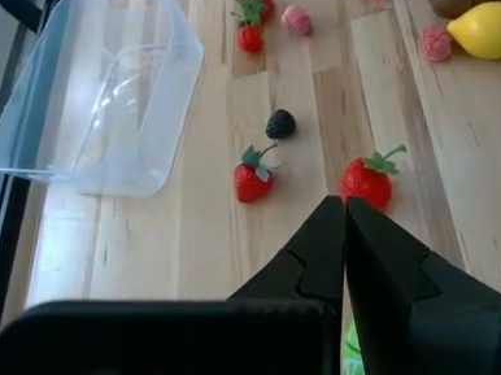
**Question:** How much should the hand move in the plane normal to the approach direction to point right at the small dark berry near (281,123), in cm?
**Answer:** 3.7 centimeters to the left, 4.7 centimeters down

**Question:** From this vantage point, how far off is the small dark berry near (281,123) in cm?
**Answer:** 35.0 centimeters

